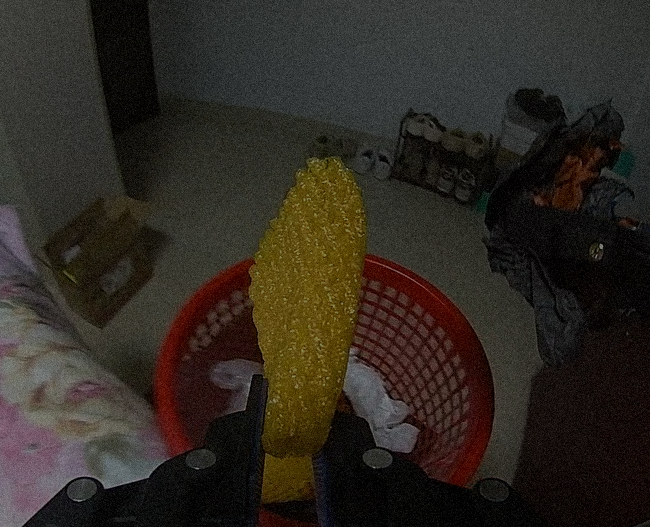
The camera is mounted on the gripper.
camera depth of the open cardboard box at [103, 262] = 91 cm.
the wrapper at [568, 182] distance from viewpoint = 11 cm.
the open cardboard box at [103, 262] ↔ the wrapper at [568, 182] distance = 105 cm.
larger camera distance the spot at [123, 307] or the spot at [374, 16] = The spot at [374, 16].
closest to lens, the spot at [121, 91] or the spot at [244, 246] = The spot at [244, 246].
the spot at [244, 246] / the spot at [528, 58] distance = 144 cm.
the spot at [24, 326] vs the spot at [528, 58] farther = The spot at [528, 58].
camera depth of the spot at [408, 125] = 153 cm.
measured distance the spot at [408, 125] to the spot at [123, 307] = 130 cm.
